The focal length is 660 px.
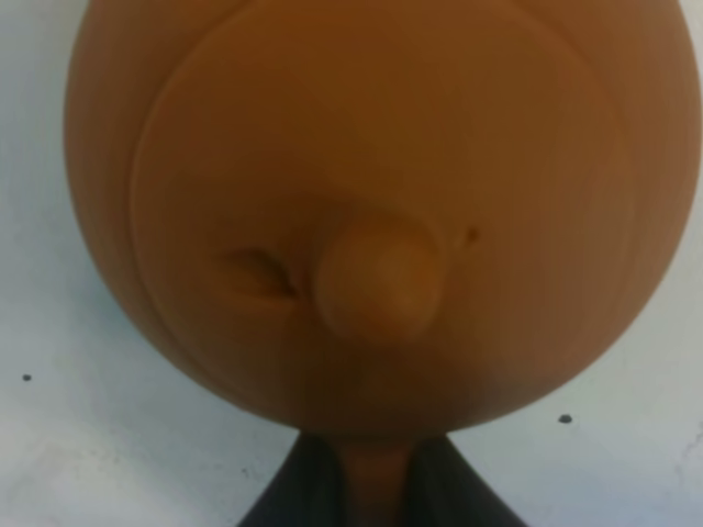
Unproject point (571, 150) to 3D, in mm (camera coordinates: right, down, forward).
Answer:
(28, -15, 89)

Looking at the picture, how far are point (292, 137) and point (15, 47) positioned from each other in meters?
0.072

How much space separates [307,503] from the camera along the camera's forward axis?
88 millimetres

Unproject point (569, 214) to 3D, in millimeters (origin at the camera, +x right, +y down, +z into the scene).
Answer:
(29, -7, 91)

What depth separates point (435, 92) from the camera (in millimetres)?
84

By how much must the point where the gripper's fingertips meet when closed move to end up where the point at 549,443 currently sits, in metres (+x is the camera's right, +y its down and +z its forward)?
(0.046, 0.015, 0.048)

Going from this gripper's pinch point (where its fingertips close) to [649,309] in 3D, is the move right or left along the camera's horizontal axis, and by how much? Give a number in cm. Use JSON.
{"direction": "right", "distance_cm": 6.4}

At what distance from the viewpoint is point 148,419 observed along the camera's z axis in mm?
173

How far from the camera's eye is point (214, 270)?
93 mm

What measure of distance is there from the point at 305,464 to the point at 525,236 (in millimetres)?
46

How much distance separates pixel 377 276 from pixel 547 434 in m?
0.105

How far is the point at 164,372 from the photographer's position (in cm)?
16.6

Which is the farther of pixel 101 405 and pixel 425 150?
pixel 101 405

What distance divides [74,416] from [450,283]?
0.408 feet

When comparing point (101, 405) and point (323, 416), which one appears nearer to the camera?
point (323, 416)

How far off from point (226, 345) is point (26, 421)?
0.106 m

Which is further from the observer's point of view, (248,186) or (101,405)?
(101,405)

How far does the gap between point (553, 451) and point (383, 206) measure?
4.44 inches

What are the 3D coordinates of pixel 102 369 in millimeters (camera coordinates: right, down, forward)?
(-63, 25, 166)

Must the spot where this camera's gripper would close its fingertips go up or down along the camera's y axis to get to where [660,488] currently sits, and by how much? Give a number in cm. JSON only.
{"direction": "down", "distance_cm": 2.8}

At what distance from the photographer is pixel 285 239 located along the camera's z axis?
0.090m

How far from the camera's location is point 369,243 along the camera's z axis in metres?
0.086

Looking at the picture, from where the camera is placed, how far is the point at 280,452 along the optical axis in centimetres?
17.9

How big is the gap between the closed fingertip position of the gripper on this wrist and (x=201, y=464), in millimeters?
76

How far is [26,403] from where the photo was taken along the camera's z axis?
0.564ft
